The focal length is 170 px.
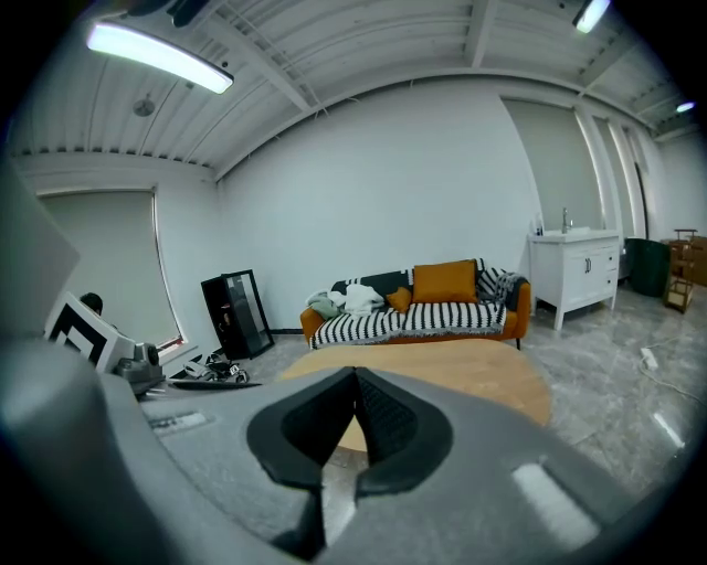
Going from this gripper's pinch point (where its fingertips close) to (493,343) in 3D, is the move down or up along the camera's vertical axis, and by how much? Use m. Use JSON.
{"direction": "down", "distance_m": 0.187}

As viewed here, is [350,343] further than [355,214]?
No

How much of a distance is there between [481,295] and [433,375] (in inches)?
37.88

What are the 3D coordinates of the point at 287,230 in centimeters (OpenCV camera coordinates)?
(-83.0, -67.8, 191.6)

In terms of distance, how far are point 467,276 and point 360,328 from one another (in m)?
0.93

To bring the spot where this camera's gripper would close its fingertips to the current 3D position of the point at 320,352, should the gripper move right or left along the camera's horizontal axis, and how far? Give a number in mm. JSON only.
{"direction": "left", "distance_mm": 172}

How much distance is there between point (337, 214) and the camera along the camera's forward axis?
1.70 metres

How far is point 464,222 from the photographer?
134.8 cm

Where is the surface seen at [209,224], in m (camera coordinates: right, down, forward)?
(-2.203, -0.916, 1.965)

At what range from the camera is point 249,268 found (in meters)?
2.26

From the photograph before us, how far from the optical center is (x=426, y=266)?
142.4 cm

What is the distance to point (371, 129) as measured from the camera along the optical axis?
4.493 ft

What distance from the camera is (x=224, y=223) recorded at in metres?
2.21

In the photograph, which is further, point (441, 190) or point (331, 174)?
point (331, 174)

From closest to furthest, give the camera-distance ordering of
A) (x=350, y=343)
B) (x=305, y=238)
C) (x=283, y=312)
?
(x=350, y=343) < (x=305, y=238) < (x=283, y=312)

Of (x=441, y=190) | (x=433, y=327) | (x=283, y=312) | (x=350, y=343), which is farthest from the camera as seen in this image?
(x=283, y=312)

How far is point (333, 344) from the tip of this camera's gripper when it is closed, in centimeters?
121.7

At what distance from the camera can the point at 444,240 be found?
4.736 ft

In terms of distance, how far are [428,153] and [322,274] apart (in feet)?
5.56

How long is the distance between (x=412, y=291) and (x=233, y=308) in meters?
1.91

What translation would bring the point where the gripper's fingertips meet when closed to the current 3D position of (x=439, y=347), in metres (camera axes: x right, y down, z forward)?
(0.367, 0.214, 0.543)

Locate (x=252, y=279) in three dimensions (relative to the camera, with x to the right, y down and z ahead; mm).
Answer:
(-1270, -66, 1872)

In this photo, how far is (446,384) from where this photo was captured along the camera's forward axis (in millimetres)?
447

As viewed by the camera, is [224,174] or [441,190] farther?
[224,174]

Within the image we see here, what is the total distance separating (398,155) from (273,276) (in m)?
2.08

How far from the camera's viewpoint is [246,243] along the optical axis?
85.20 inches

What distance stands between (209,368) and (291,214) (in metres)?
1.94
